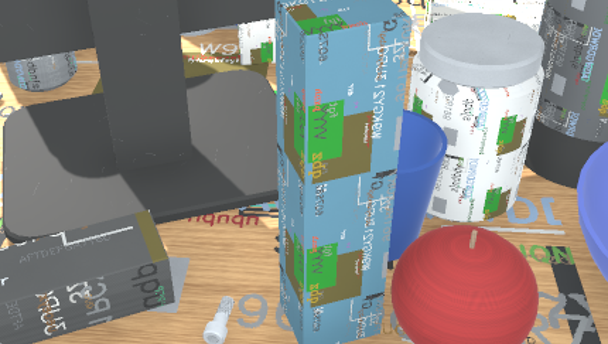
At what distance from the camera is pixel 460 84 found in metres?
0.434

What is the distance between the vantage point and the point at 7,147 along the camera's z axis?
0.542 m

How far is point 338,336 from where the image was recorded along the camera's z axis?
411mm

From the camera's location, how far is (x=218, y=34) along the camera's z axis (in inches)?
27.80

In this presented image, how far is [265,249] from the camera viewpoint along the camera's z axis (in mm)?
474
